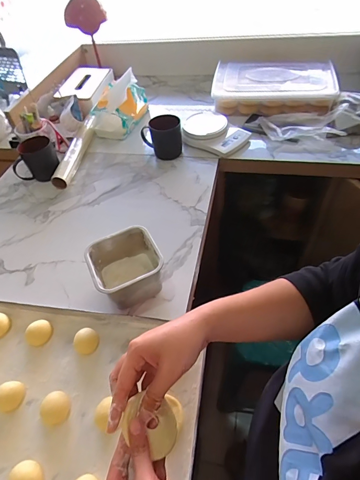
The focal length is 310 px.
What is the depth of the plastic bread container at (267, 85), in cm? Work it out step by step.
Edge pixels: (211, 88), (340, 88)
Physical span ≈ 40.2 cm
Apparent span = 340 - 211 = 129 px
Distance = focal length × physical span / apparent span = 310 × 40.2 / 129 = 96.6 cm
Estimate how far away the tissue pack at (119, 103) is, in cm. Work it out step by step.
Edge pixels: (136, 80), (95, 134)
Physical span ≈ 21.6 cm
Apparent span = √((136 - 95)² + (134 - 80)²) = 68 px
Distance = focal length × physical span / apparent span = 310 × 21.6 / 68 = 98.5 cm
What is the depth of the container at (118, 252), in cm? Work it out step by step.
Edge pixels: (111, 234), (141, 303)
Physical span ≈ 14.0 cm
Apparent span = √((141 - 111)² + (303 - 234)²) = 75 px
Distance = focal length × physical span / apparent span = 310 × 14.0 / 75 = 57.9 cm
